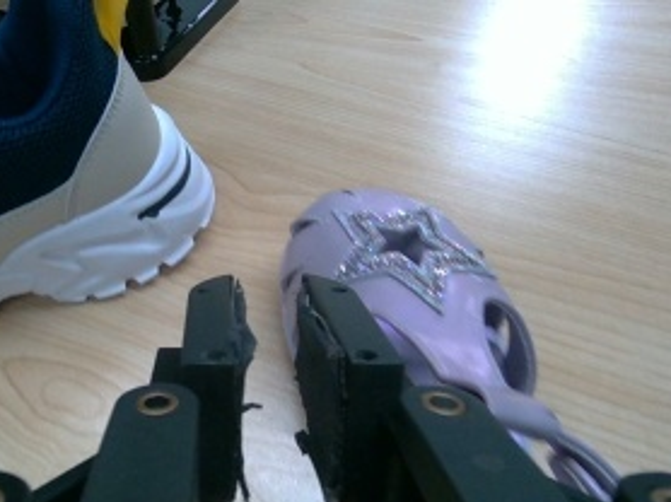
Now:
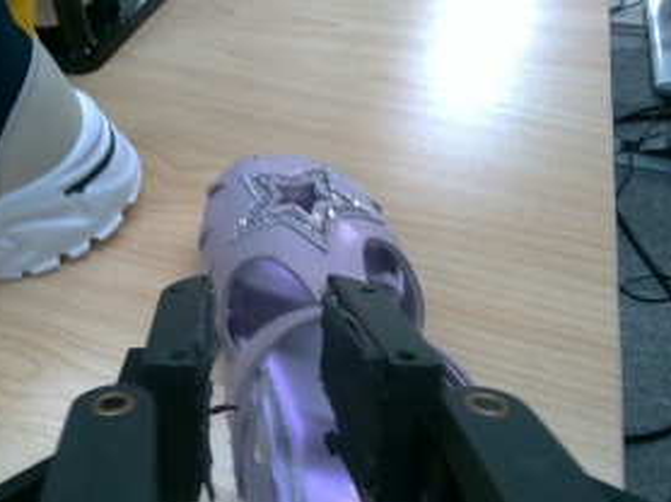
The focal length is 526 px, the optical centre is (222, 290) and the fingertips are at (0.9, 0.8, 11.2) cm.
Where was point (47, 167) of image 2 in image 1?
[122, 190]
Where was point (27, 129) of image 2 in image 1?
[106, 150]
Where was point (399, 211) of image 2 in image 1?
[494, 253]
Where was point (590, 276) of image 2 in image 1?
out of view
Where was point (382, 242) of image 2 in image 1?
[496, 301]
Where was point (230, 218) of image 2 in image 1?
[324, 260]
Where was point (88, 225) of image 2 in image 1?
[158, 250]
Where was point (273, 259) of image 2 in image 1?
[381, 317]
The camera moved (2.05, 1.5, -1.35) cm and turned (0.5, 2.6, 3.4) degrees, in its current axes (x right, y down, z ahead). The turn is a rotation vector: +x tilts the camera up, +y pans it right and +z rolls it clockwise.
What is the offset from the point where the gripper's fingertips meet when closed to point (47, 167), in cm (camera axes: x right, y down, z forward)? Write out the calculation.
In image 1: (122, 190)
Lens distortion: small
Corrected for the turn = (122, 190) rotated by (-0.5, -2.6, -3.4) degrees = (92, 201)
Shift in x = 92 - 47 = 45 px
Pixels from centre = 92 - 222 = -130 px
Depth = (focal length × move right - pixels from centre × move ahead) / shift = (526 × 2.05 - (-130) × (-1.35)) / 45 = (1078.3 - 175.5) / 45 = 902.8 / 45 = 20.1 cm
Right of the camera = (x - centre x) × depth / focal length = (47 - 222) × 20.1 / 526 = -6.7 cm
Down from the camera = (y - centre y) × depth / focal length = (167 - 290) × 20.1 / 526 = -4.7 cm
From the fingertips = (right, down, depth) - fingertips = (-6.7, -4.7, 20.1) - (0.9, 0.8, 11.2) = (-7.6, -5.5, 8.9) cm
Is that point where the fingertips would close? no
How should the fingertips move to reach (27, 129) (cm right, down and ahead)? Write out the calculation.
In image 1: (106, 150)
Lens distortion: small
Corrected for the turn = (106, 150) rotated by (-0.5, -2.6, -3.4) degrees = (73, 161)
Shift in x = 73 - 27 = 46 px
Pixels from centre = 73 - 222 = -149 px
Depth = (focal length × move right - pixels from centre × move ahead) / shift = (526 × 2.05 - (-149) × (-1.35)) / 46 = (1078.3 - 201.15) / 46 = 877.15 / 46 = 19.1 cm
Right of the camera = (x - centre x) × depth / focal length = (27 - 222) × 19.1 / 526 = -7.1 cm
Down from the camera = (y - centre y) × depth / focal length = (129 - 290) × 19.1 / 526 = -5.8 cm
From the fingertips = (right, down, depth) - fingertips = (-7.1, -5.8, 19.1) - (0.9, 0.8, 11.2) = (-8.0, -6.6, 7.9) cm
Is that point where the fingertips would close? no
